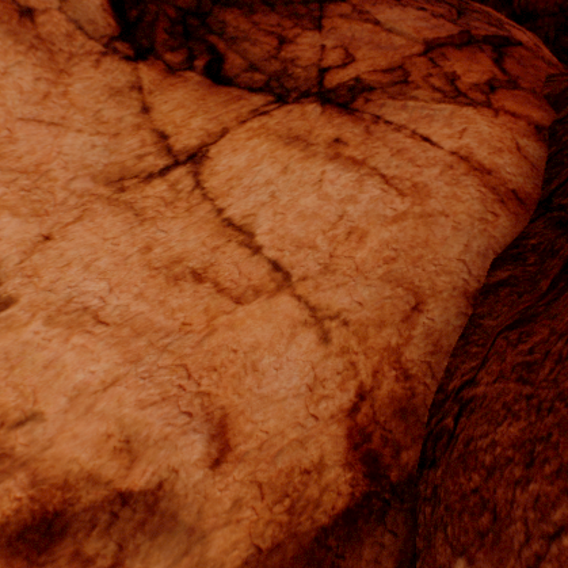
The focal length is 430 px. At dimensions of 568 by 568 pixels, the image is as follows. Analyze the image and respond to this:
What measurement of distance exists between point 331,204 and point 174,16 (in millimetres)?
3355

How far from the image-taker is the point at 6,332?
3.55 meters

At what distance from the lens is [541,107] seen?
4432mm

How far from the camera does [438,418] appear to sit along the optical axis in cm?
329

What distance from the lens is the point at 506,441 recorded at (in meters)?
2.22

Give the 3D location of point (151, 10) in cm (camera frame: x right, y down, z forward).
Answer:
(-154, -324, 505)

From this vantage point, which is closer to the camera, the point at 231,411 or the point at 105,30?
the point at 231,411

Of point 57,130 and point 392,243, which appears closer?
point 392,243

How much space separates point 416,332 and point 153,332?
6.82ft

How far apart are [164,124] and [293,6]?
2856 millimetres

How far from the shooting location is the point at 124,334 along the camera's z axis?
3.48m

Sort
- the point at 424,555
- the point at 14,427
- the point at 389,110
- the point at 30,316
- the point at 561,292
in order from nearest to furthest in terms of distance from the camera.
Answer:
1. the point at 561,292
2. the point at 424,555
3. the point at 14,427
4. the point at 30,316
5. the point at 389,110

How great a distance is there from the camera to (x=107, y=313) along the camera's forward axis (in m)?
3.55

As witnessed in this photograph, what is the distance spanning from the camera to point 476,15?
6145mm

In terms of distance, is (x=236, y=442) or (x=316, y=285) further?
(x=316, y=285)

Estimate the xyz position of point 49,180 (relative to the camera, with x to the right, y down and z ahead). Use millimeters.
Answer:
(-2064, -944, 4094)

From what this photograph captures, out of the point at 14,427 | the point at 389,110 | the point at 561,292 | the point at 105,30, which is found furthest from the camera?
the point at 105,30

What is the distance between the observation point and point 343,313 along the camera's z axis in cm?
356

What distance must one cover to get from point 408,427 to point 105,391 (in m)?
2.28

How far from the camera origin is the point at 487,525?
2287 mm

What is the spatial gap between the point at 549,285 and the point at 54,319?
3608 millimetres

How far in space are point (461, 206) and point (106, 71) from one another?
3859mm

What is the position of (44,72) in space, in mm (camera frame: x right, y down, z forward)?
(-2328, -2099, 4406)
